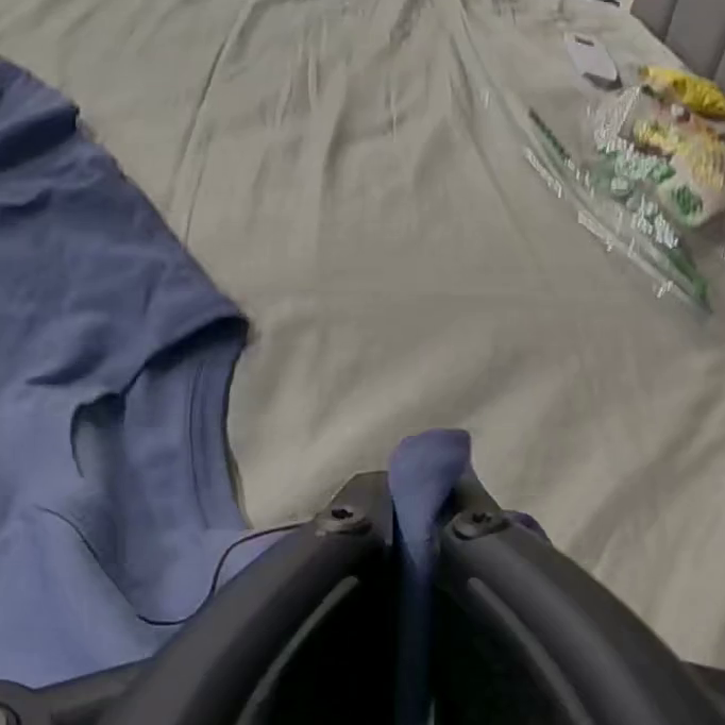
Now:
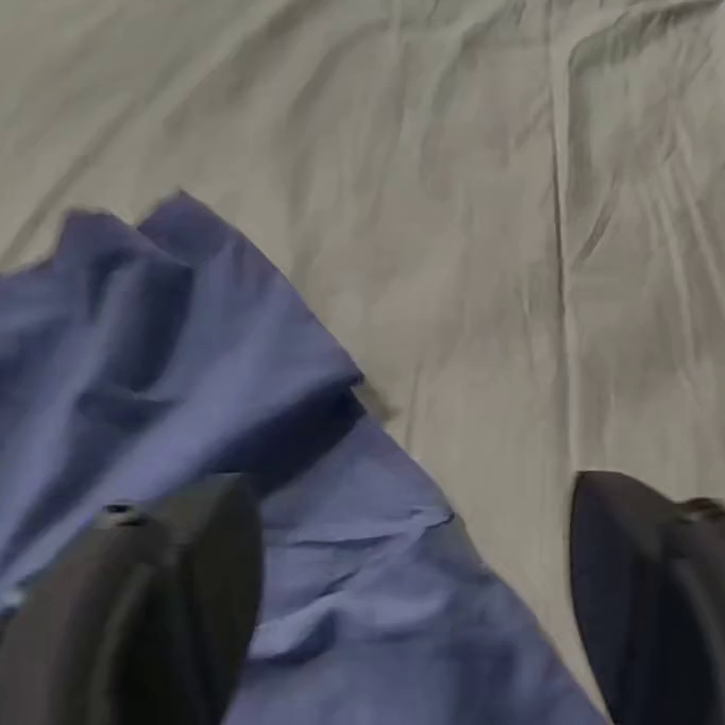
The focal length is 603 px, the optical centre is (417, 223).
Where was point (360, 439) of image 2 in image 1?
[74, 143]
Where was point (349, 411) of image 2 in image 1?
[70, 134]
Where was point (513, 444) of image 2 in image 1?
[154, 147]
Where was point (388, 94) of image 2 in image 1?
[129, 20]
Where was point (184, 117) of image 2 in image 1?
[3, 35]
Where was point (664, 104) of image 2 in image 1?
[320, 21]
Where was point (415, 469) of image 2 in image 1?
[99, 153]
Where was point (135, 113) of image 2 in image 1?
out of view
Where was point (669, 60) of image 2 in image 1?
[340, 0]
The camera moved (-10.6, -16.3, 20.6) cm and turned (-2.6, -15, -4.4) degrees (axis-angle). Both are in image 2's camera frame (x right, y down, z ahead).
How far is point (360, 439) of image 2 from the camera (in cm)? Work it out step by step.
In image 1: (74, 143)
Lens distortion: too large to triangulate
Depth ~ 20.4 cm
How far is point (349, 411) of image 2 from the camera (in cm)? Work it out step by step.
In image 1: (70, 134)
Lens distortion: too large to triangulate
Depth ~ 21.2 cm
